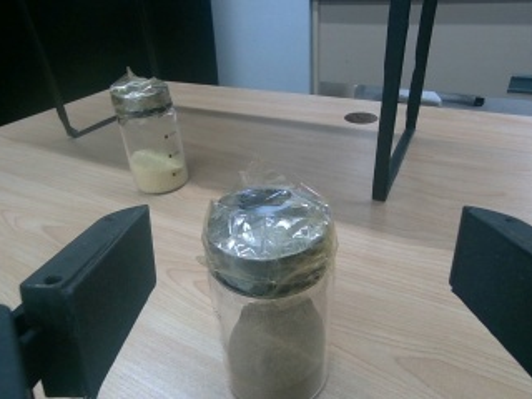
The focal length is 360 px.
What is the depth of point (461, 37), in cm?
144.4
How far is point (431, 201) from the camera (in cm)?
41.0
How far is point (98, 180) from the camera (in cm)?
51.0
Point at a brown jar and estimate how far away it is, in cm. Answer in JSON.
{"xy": [273, 291], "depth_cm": 16.3}
